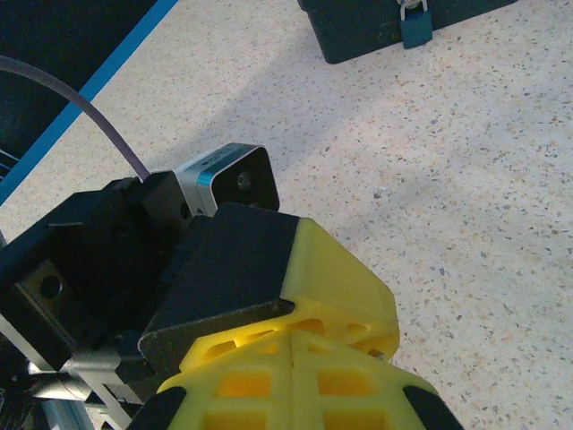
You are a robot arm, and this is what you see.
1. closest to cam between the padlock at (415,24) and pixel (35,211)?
The padlock at (415,24).
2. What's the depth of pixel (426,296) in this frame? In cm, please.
Around 22.0 cm.
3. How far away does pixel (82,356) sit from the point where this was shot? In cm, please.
Around 9.2 cm.
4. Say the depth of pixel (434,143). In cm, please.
Around 26.0 cm.
